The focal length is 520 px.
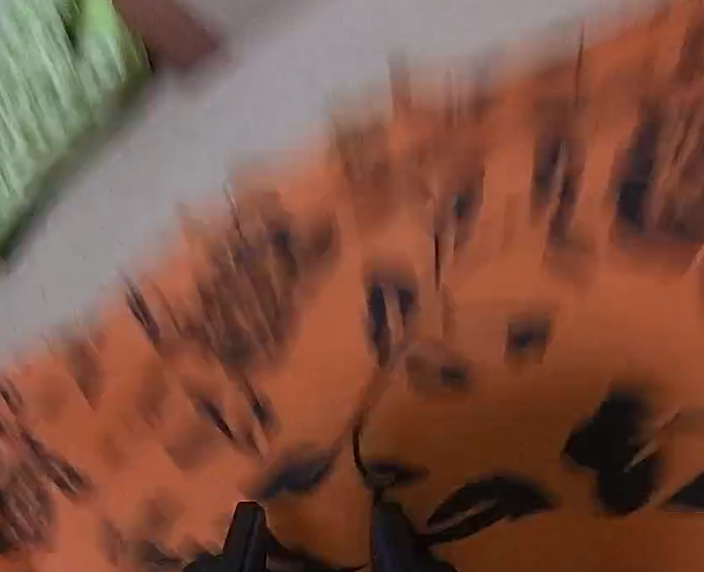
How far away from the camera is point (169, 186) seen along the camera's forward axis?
0.438 m

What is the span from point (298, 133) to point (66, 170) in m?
0.413

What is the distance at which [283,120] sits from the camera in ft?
1.220

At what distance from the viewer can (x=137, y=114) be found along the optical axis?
63.2 cm

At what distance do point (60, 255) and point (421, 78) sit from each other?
465mm

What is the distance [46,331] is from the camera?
461 millimetres

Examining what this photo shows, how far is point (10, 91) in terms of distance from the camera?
535 mm

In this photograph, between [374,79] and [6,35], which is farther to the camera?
[6,35]

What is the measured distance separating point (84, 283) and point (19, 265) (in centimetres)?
33.1

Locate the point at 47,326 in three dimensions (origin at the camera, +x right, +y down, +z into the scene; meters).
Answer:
(-0.308, 0.031, 0.465)

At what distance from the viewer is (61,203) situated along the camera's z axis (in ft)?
2.163

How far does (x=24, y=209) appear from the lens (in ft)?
2.021

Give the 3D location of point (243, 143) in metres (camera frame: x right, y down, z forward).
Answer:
(-0.082, -0.113, 0.390)

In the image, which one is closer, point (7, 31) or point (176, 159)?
point (176, 159)

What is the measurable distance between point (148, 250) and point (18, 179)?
0.350m

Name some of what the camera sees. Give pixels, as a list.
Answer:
- cloth (640, 331)

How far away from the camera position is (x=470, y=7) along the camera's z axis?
0.310 metres

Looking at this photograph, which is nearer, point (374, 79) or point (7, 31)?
point (374, 79)
